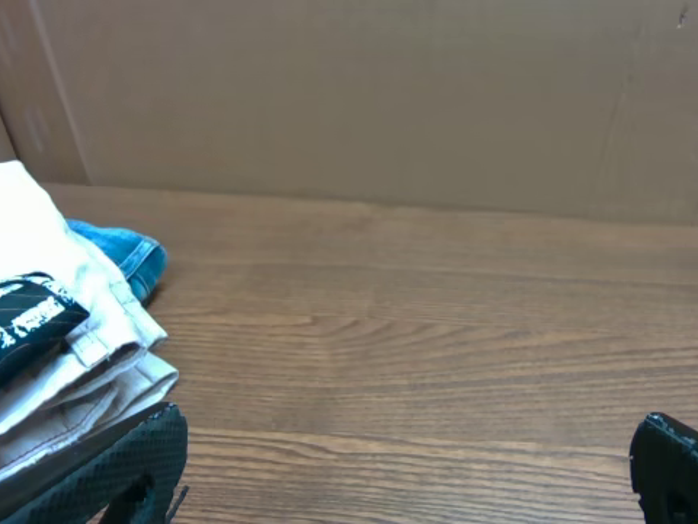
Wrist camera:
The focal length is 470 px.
the cloth located at <135, 252> lateral side vs the fingertips: left
the dark garment located at <12, 315> left or right of hand: left
jaw tips to the cloth located at <135, 252> forward along the gripper's pointing direction (centimetres): 27.6
jaw tips to the dark garment located at <12, 315> forward along the gripper's pointing direction (centimetres): 12.3
